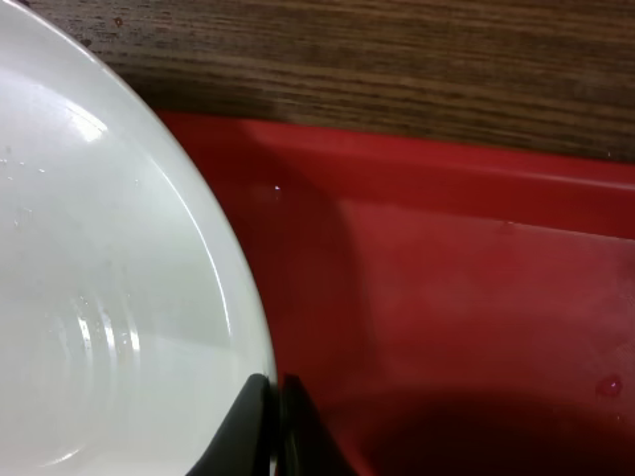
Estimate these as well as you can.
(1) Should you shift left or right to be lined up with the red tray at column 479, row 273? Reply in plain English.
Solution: The lateral correction needed for the red tray at column 479, row 273 is to the right.
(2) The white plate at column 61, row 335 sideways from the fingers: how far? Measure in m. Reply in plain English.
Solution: The lateral offset of the white plate at column 61, row 335 from the gripper fingertips is 0.059 meters left.
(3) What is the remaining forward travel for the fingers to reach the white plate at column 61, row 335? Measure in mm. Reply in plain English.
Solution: Counting only the direction the gripper points, the white plate at column 61, row 335 is ahead of the jaw tips by 25 millimeters.
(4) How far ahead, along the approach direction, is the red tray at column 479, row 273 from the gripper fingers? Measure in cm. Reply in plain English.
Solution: The forward distance from the fingertips along the gripper's axis to the red tray at column 479, row 273 is 2.1 centimeters.
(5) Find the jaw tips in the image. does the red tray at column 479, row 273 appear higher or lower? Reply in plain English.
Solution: In the image, the red tray at column 479, row 273 appears higher than the jaw tips.
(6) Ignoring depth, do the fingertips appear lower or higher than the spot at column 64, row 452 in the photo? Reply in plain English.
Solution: The fingertips are higher in the photo.
